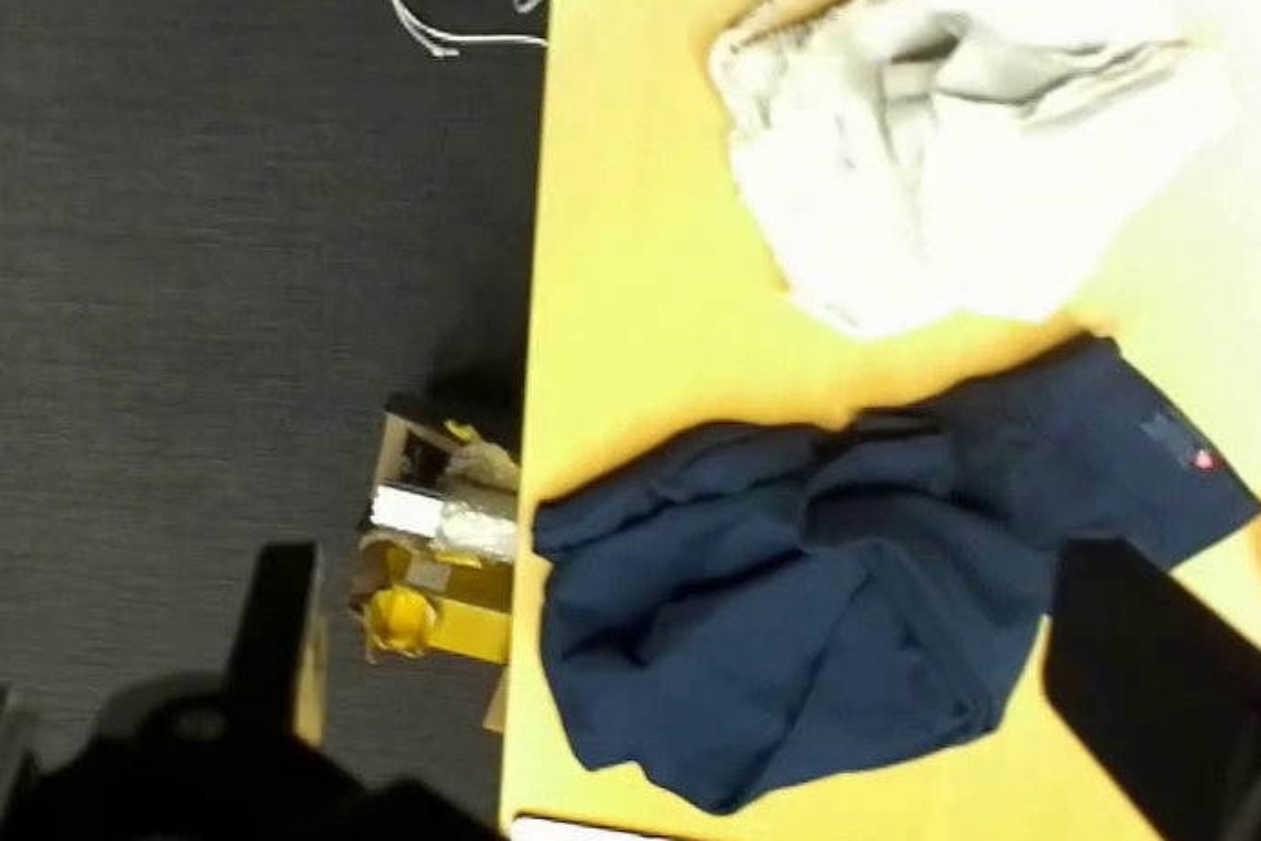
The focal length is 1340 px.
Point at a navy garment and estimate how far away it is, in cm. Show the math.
Pixel: (837, 573)
Edges: (545, 669), (1229, 468)
Size in pixels = √((1229 - 545)² + (669 - 468)²) = 713 px
True size ≈ 37.7 cm
Distance = focal length × true size / size in pixels = 1340 × 37.7 / 713 = 70.9 cm
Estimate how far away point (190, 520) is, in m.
1.710
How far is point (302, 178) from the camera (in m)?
1.513
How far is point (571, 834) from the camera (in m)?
0.856
